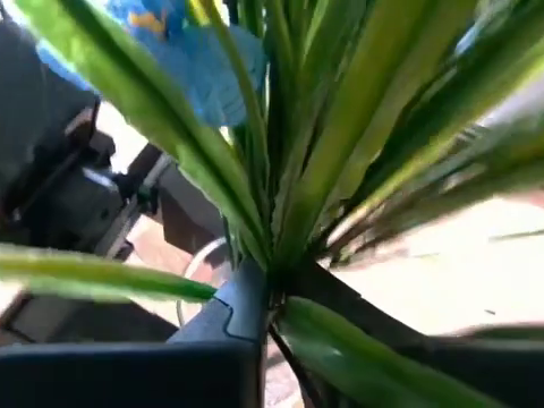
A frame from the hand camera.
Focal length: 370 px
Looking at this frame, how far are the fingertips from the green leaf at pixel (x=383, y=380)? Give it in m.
0.065 meters
